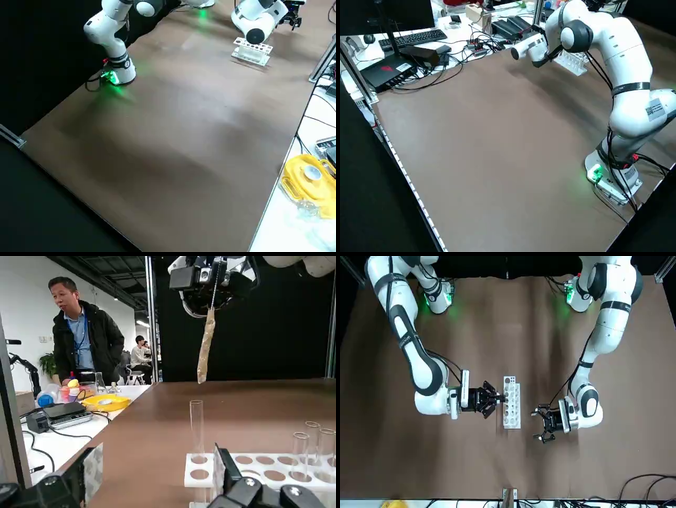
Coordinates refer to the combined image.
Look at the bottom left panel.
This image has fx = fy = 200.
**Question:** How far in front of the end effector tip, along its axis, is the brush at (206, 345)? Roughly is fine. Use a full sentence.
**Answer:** For the fingertips to be even with the brush at (206, 345), the arm must advance 18 cm.

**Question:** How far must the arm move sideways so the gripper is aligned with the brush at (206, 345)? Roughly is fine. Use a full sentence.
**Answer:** The left/right gap between the gripper fingers and the brush at (206, 345) measures 7 cm to the right.

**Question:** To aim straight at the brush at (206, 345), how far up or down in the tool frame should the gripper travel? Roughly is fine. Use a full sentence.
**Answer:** The TCP, moving up or down in the tool frame to center on the brush at (206, 345), needs to go 9 cm up.

